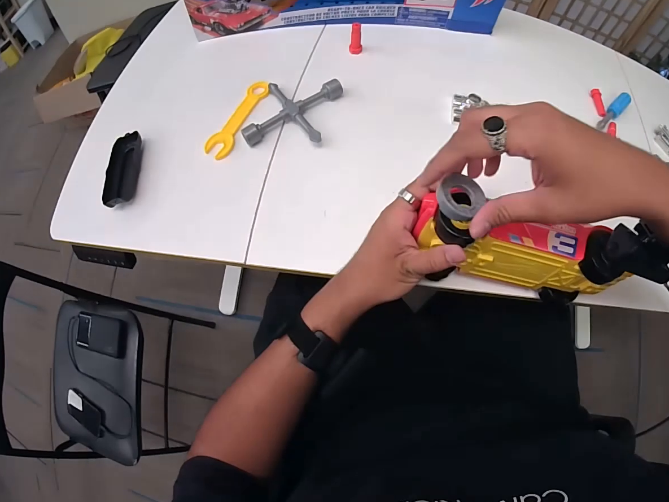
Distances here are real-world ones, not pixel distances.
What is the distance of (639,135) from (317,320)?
0.609m

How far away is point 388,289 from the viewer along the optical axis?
0.305 m

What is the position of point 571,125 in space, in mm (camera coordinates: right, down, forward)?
(134, -79, 160)

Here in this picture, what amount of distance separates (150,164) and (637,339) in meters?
1.625

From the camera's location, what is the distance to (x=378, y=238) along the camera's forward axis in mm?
308

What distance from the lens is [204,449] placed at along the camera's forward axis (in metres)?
0.295

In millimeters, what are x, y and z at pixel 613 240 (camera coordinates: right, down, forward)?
(216, -13, 208)

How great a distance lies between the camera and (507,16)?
49.2cm

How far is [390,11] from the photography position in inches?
18.58

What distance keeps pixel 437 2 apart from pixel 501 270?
44.4 centimetres

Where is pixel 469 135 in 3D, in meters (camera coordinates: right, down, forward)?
(0.079, -0.072, 0.193)

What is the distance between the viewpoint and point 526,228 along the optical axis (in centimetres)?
25.7

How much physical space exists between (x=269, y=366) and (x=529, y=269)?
0.265m

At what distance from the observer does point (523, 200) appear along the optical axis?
0.198 meters

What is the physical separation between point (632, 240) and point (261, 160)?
0.410m

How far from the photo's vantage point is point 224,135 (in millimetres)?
436

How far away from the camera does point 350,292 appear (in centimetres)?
30.8

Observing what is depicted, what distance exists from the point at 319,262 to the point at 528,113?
263 millimetres
